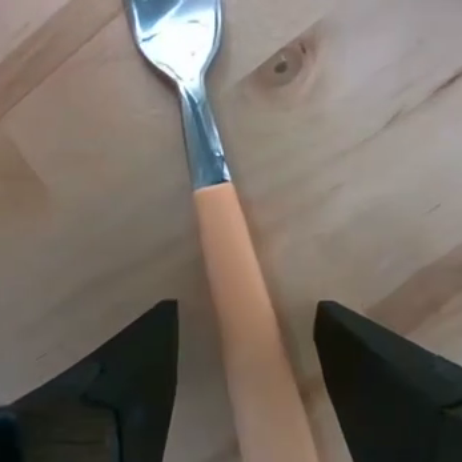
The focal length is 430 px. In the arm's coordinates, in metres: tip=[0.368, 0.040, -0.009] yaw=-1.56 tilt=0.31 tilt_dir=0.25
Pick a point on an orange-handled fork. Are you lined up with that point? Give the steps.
Orange-handled fork: pixel (220, 228)
Where the gripper would land: (250, 318)
Error right in the picture ≈ -0.007 m
Error up in the picture ≈ 0.023 m
Picture right, in the arm's axes = (cos(yaw), sin(yaw)) = (cos(-1.56), sin(-1.56)) = (0.011, -1.000)
Picture up, in the arm's axes = (-sin(yaw), cos(yaw)) = (1.000, 0.011)
Move = error right × picture right + error up × picture up = -0.007 × (0.011, -1.000) + 0.023 × (1.000, 0.011) = (0.023, 0.007) m
New position = tip + move = (0.368, 0.040) + (0.023, 0.007) = (0.391, 0.047) m
Length of the move = √(0.023² + 0.007²) = 0.024 m
Lined up (within 0.02 m)? 0.024 ≥ 0.02, so no
